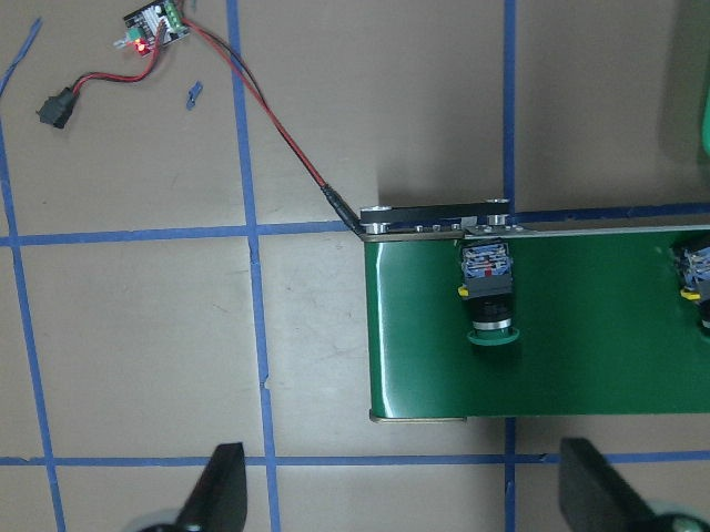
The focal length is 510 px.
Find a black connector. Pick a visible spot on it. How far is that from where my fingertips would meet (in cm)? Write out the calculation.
Where the fingertips would meet: at (398, 452), depth ≈ 16.0 cm
Black connector: at (58, 108), depth ≈ 46.9 cm
Ahead = object depth - fingertip depth = 46.9 - 16.0 = 30.9 cm
Right of the fingertips ≈ -28.6 cm
Down from the fingertips ≈ -20.4 cm
Straight-line distance = sqrt(ahead^2 + right^2 + down^2) = sqrt(30.9^2 + (-28.6)^2 + (-20.4)^2) = 46.8 cm
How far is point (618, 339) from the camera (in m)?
0.406
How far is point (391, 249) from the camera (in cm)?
40.8
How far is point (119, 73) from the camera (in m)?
0.473
